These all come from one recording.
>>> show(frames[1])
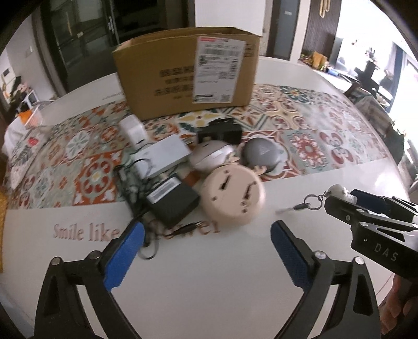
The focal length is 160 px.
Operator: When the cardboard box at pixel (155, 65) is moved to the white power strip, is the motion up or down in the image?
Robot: Down
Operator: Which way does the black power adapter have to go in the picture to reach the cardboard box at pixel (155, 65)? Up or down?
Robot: Up
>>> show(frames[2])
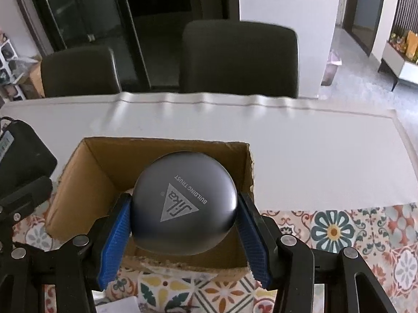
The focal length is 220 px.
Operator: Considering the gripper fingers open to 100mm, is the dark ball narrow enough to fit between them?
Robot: Yes
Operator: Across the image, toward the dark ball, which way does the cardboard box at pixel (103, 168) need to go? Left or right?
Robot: Right
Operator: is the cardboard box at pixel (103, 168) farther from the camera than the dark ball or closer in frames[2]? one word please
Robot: Farther
